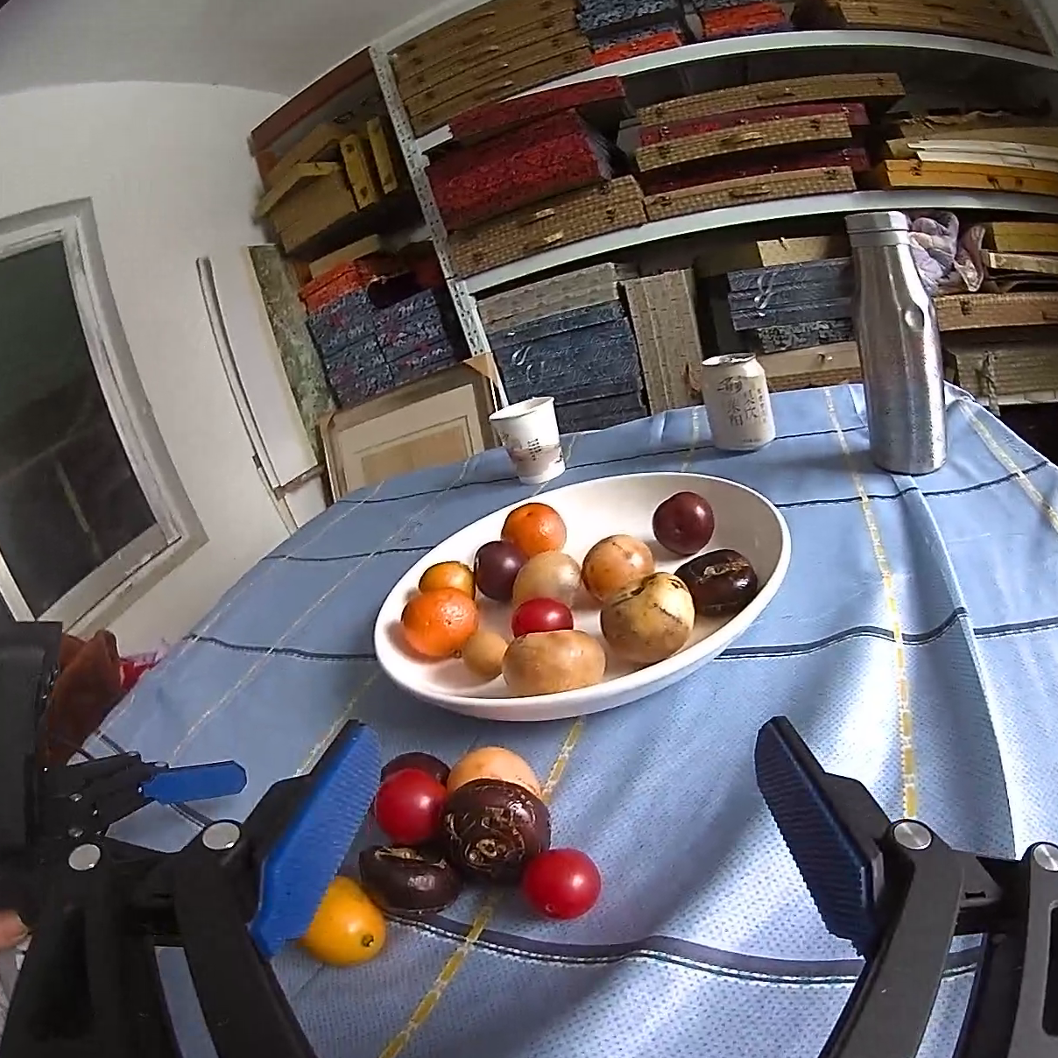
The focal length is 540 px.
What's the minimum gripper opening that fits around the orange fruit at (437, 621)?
Somewhere near 0.044 meters.
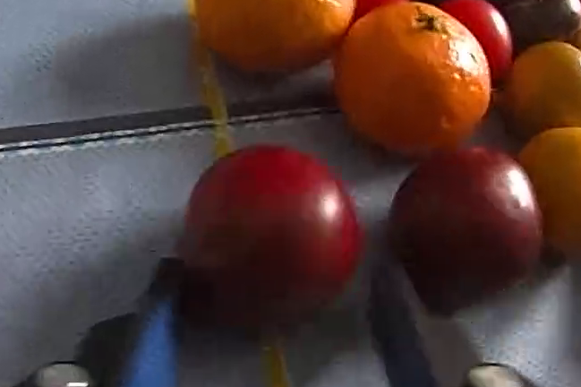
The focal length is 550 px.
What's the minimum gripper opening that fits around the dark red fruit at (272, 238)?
Somewhere near 0.037 meters.
